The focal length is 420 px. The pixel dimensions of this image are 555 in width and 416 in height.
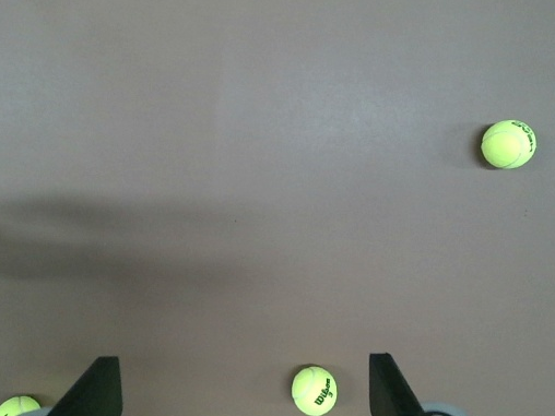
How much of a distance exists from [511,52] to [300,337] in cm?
51.9

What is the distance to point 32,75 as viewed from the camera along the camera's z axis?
60.5cm

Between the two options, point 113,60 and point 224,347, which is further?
point 224,347

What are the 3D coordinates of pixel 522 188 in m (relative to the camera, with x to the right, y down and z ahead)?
(0.362, -0.029, 0.623)

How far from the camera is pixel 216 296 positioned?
650mm

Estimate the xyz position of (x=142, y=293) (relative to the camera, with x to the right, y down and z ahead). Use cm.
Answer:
(-20.8, 13.2, 65.0)

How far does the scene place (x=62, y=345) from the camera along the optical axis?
0.663 metres

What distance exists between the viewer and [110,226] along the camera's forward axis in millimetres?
636

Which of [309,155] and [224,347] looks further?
[224,347]

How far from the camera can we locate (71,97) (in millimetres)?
609

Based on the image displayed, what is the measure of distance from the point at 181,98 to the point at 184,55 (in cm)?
6.1

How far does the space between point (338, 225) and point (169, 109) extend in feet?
0.983

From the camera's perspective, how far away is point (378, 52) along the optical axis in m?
0.598

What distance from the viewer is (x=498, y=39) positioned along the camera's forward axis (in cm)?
59.4

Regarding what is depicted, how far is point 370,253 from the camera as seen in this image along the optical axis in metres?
0.639

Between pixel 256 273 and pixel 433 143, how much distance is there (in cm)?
32.4

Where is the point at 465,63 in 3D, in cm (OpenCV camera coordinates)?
(26.8, -20.5, 59.9)

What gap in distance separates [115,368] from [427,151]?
22.19 inches

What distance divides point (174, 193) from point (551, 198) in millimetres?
559

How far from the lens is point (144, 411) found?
678mm
